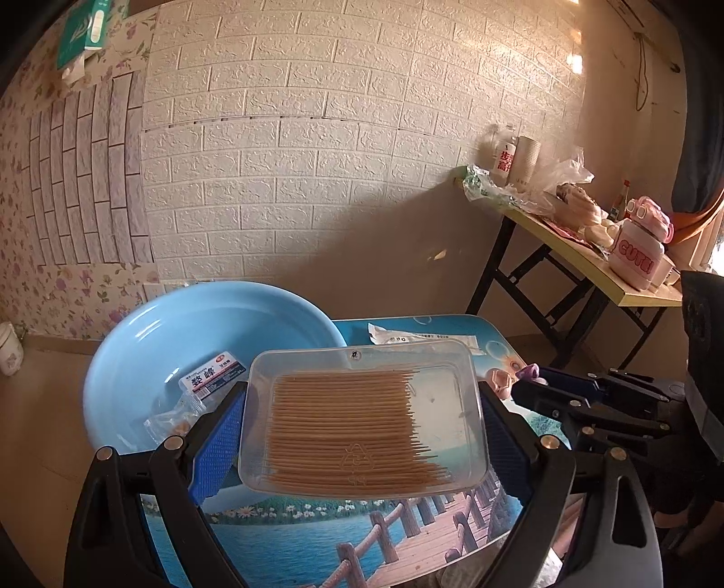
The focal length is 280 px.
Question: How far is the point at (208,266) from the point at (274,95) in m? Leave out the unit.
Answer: 0.514

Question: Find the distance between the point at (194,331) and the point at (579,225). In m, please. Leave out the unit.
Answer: 0.762

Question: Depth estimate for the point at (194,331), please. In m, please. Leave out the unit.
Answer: 0.284

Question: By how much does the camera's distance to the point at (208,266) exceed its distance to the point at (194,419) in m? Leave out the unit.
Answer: 0.515

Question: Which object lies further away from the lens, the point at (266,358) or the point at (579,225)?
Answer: point at (579,225)

